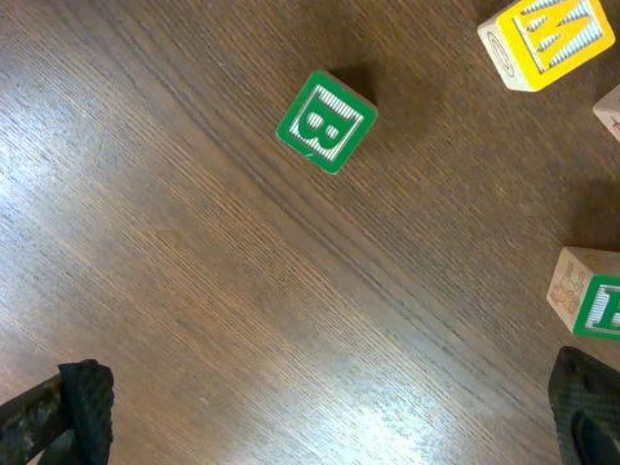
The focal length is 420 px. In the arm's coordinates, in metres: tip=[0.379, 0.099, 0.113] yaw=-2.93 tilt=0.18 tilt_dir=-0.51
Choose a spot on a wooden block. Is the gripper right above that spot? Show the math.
Wooden block: pixel (331, 116)
Where the gripper would land: (351, 222)
Gap right in the image ~ -0.008 m
Gap up in the image ~ 0.052 m
Image right, in the arm's axes = (cos(yaw), sin(yaw)) = (cos(-2.93), sin(-2.93)) = (-0.978, -0.210)
Image up, in the arm's axes = (-sin(yaw), cos(yaw)) = (0.210, -0.978)
Move = gap right * image right + gap up * image up = -0.008 * (-0.978, -0.210) + 0.052 * (0.210, -0.978) = (0.019, -0.049) m
New position = tip + move = (0.379, 0.099) + (0.019, -0.049) = (0.398, 0.050) m
Length of the move = sqrt(0.019**2 + (-0.049)**2) = 0.053 m
Lined up (within 0.02 m)? 0.053 >= 0.02, so no
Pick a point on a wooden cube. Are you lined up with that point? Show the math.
Wooden cube: pixel (609, 292)
Where the gripper would land: (351, 222)
Gap right in the image ~ 0.109 m
Gap up in the image ~ -0.015 m
Image right, in the arm's axes = (cos(yaw), sin(yaw)) = (cos(-2.93), sin(-2.93)) = (-0.978, -0.210)
Image up, in the arm's axes = (-sin(yaw), cos(yaw)) = (0.210, -0.978)
Move = gap right * image right + gap up * image up = 0.109 * (-0.978, -0.210) + (-0.015) * (0.210, -0.978) = (-0.110, -0.008) m
New position = tip + move = (0.379, 0.099) + (-0.110, -0.008) = (0.269, 0.091) m
Length of the move = sqrt((-0.110)**2 + (-0.008)**2) = 0.110 m
Lined up (within 0.02 m)? 0.110 >= 0.02, so no
